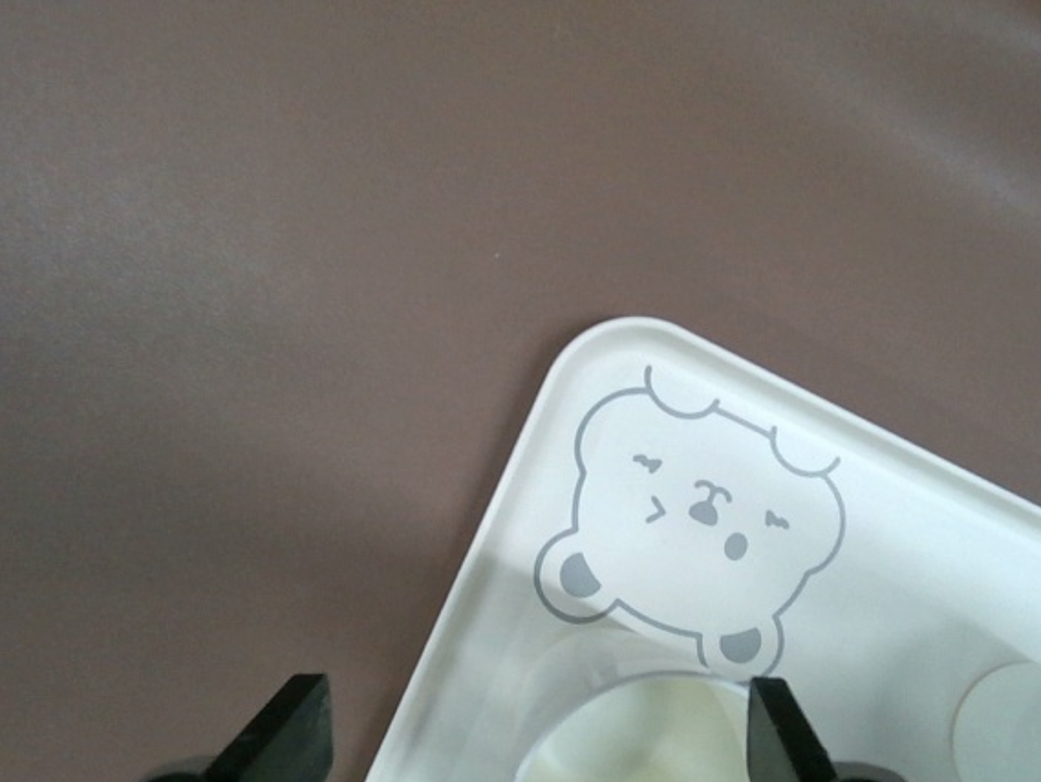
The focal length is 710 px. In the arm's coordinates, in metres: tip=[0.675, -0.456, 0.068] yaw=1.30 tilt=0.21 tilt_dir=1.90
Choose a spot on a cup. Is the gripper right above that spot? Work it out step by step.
Cup: pixel (624, 779)
Going straight down, the gripper lands at: (516, 644)
Offset right in the image ≈ 0.034 m
Offset up in the image ≈ -0.044 m
Image right, in the arm's axes = (cos(yaw), sin(yaw)) = (cos(1.30), sin(1.30)) = (0.267, 0.964)
Image up, in the arm's axes = (-sin(yaw), cos(yaw)) = (-0.964, 0.267)
Move = offset right × image right + offset up × image up = 0.034 × (0.267, 0.964) + (-0.044) × (-0.964, 0.267) = (0.051, 0.021) m
Target = tip + move = (0.675, -0.456) + (0.051, 0.021) = (0.726, -0.435) m
Length of the move = √(0.051² + 0.021²) = 0.055 m
Lined up (within 0.02 m)? 0.055 ≥ 0.02, so no
